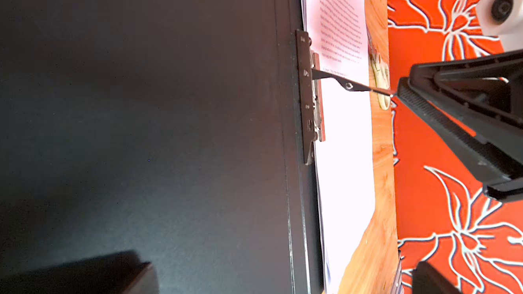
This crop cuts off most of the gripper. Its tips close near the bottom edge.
how far from the metal clip @ (310, 100) are the gripper tips right now
Give it in centimeters. Number only. 15
